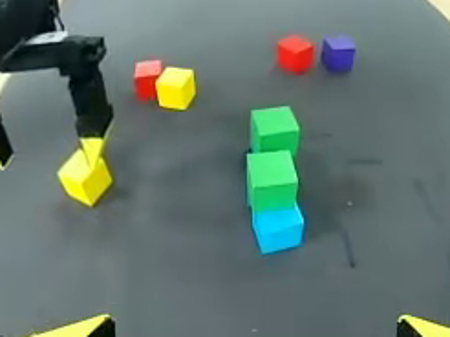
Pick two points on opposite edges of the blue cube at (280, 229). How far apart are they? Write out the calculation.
Actual size ≈ 3.3 cm
Edges: (256, 234), (303, 225)
Size in the image = √((303 − 256)² + (234 − 225)²) = 48 px
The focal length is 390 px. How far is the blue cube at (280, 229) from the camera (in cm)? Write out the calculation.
Depth = focal length × actual size / size in the image = 390 × 3.3 / 48 = 26.8 cm
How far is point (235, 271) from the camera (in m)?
0.271
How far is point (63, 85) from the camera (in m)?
0.413
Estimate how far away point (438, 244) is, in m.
0.291
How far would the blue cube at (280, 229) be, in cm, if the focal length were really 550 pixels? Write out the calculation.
Depth = focal length × actual size / size in the image = 550 × 3.3 / 48 = 37.8 cm
